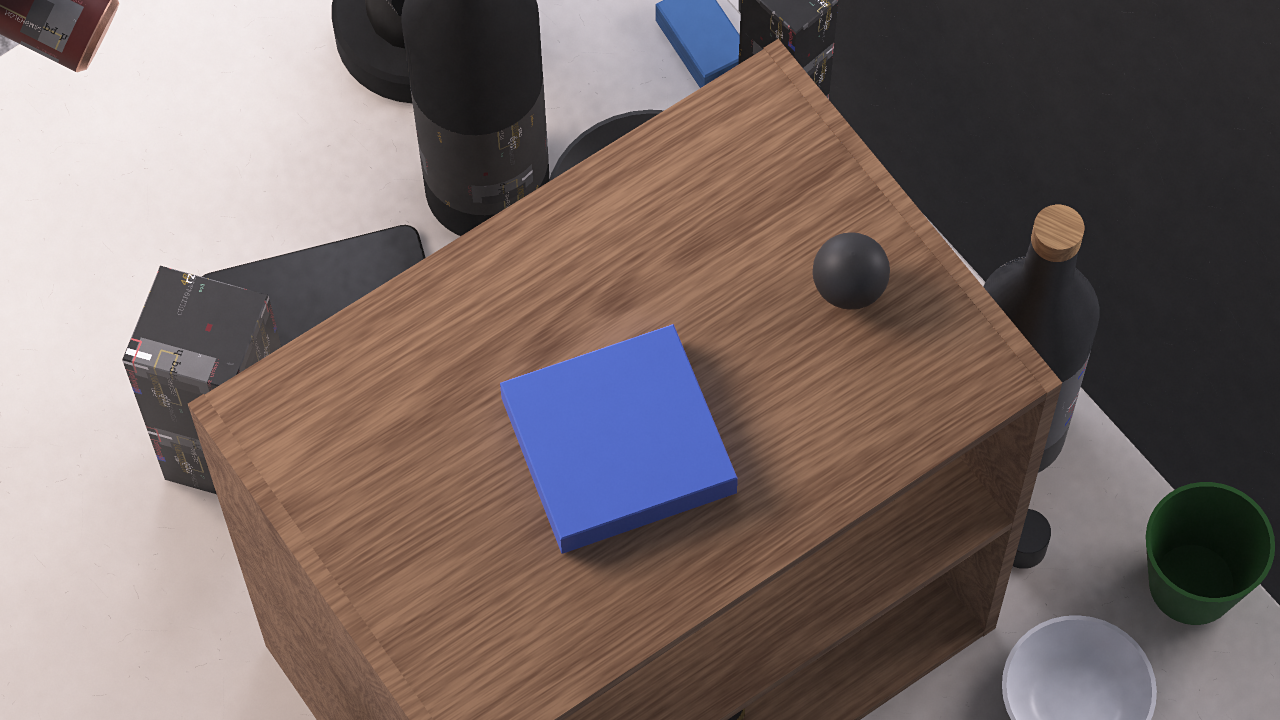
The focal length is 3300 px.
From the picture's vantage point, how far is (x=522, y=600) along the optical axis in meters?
1.771

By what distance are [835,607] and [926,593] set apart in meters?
0.221

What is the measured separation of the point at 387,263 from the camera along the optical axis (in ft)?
7.505

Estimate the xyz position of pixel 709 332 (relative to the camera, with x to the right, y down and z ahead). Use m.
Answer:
(0.039, -0.015, 1.836)

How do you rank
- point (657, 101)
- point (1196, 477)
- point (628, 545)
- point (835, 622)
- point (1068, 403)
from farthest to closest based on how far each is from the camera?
point (1196, 477)
point (657, 101)
point (1068, 403)
point (835, 622)
point (628, 545)

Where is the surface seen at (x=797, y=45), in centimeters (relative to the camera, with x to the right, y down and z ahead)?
(10.4, -20.7, 217.3)

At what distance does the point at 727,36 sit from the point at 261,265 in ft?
1.204

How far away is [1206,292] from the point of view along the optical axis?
2654 millimetres

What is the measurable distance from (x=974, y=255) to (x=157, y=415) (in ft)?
3.628

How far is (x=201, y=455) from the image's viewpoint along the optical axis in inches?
85.23

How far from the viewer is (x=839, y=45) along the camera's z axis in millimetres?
3003

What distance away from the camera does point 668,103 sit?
234.8 cm

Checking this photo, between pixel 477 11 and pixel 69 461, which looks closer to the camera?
pixel 477 11

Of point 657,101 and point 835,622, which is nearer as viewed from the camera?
point 835,622

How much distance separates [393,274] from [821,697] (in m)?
0.422

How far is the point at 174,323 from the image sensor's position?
6.762 feet

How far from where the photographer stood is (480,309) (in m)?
1.842

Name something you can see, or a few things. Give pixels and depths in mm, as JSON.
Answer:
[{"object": "block", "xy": [700, 36], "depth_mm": 2341}, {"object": "box", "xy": [618, 438], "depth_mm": 1785}]
